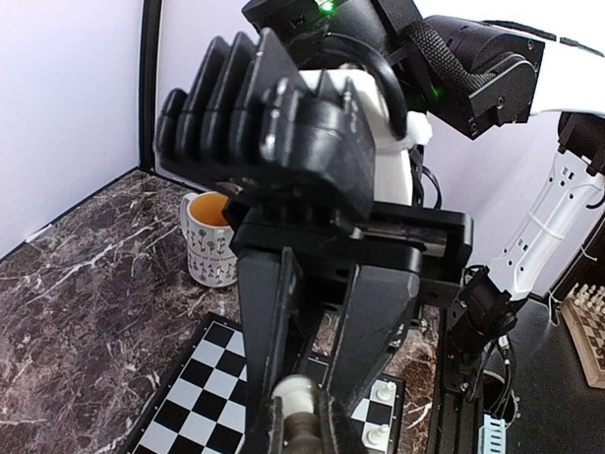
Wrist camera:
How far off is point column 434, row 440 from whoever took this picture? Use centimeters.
35.2 centimeters

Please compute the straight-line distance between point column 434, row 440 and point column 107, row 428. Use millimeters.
396 millimeters

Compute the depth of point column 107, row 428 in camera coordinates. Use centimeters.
28.5 centimeters

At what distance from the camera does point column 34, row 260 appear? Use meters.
0.439 meters

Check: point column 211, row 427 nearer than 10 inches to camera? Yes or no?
no

